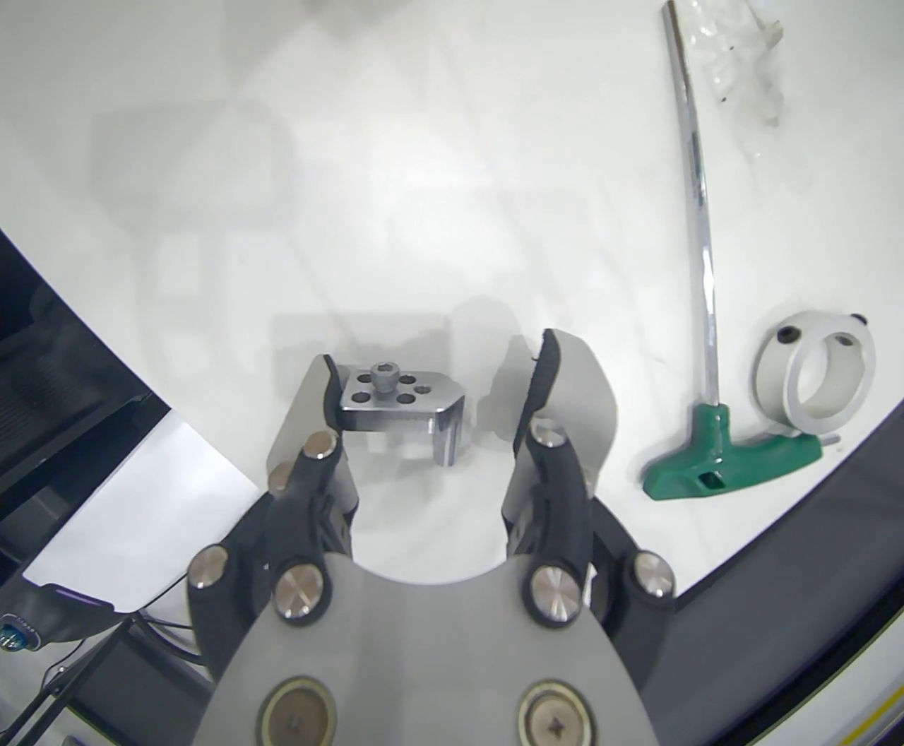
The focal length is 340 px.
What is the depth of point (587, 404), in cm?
8.7
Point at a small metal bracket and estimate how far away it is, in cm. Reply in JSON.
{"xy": [400, 409], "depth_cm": 9.8}
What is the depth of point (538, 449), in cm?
7.7
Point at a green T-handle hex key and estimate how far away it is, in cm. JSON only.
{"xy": [706, 340], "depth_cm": 13.1}
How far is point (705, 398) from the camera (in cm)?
13.6
